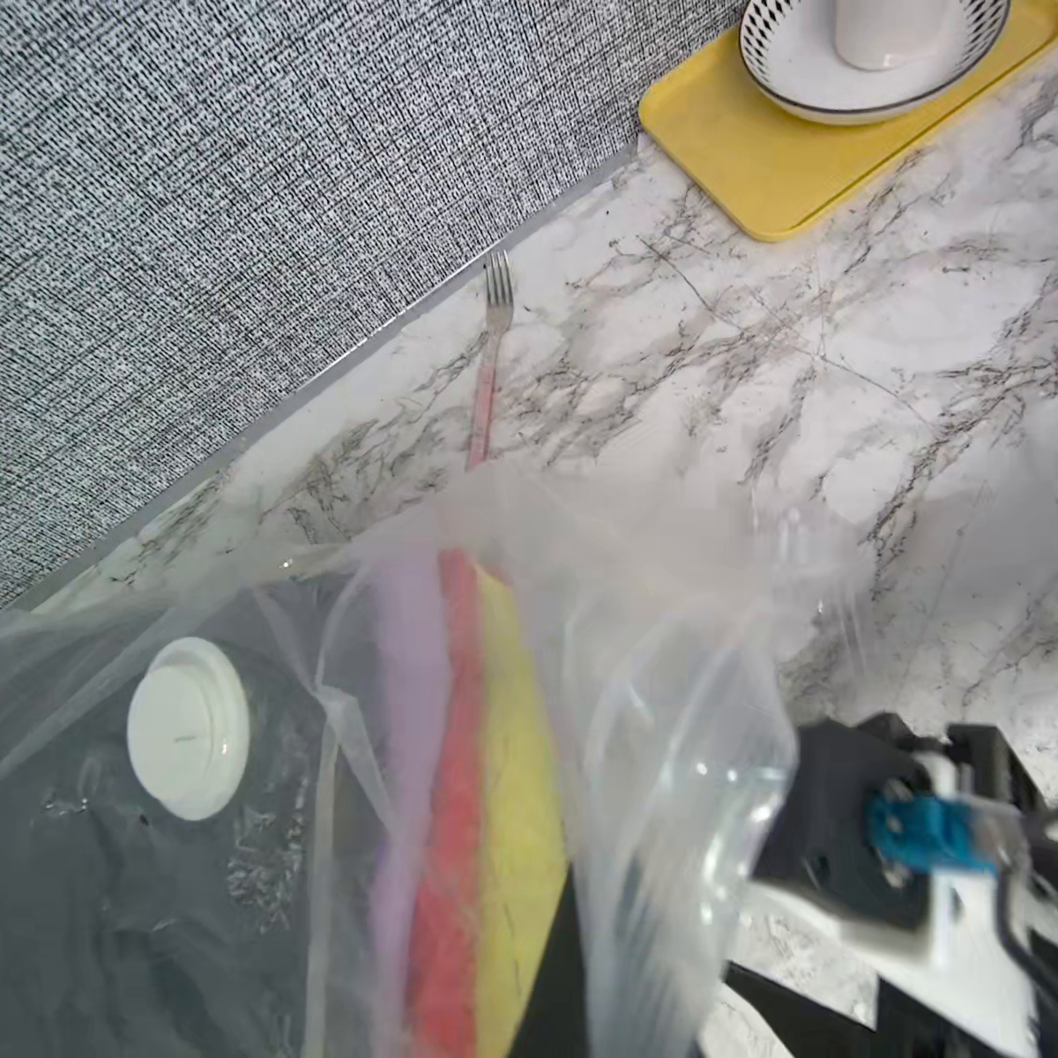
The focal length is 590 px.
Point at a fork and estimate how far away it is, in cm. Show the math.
Pixel: (501, 295)
Edge pixels: (484, 460), (501, 251)
Size in pixels = √((501 − 484)² + (460 − 251)²) = 210 px
Physical size ≈ 18.8 cm
Distance from the camera = focal length × physical size ÷ size in pixels = 590 × 18.8 ÷ 210 = 52.8 cm
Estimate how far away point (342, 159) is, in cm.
46.6
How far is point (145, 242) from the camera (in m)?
0.44
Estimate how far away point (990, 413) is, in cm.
39.6
